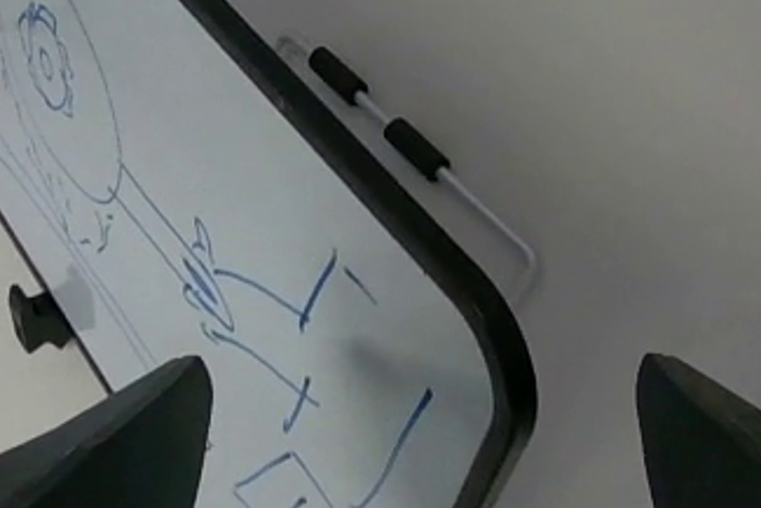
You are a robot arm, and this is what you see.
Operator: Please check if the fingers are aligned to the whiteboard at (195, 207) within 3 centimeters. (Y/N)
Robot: N
